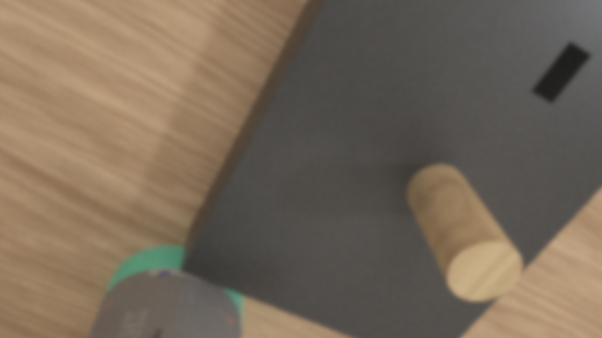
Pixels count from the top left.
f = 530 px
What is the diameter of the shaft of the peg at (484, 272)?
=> 18 mm
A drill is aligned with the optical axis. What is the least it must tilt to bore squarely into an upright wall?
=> 64°
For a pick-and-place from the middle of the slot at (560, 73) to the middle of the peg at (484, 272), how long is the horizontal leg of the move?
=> 48 mm
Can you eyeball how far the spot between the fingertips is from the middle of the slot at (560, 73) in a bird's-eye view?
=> 106 mm
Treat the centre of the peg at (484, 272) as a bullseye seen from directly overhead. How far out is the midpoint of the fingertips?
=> 60 mm
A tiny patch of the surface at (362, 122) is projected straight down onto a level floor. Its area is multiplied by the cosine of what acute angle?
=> 0°
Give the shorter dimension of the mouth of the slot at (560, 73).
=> 8 mm
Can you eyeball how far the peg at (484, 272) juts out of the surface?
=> 43 mm
